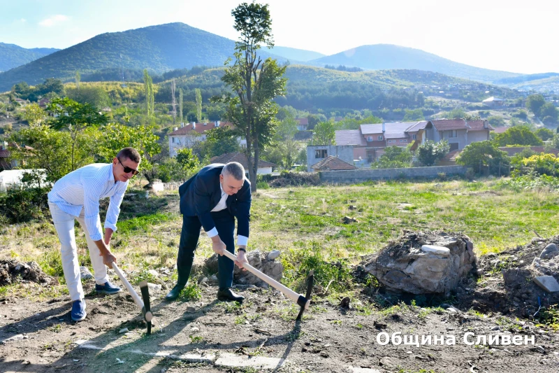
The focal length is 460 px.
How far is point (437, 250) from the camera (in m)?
5.664
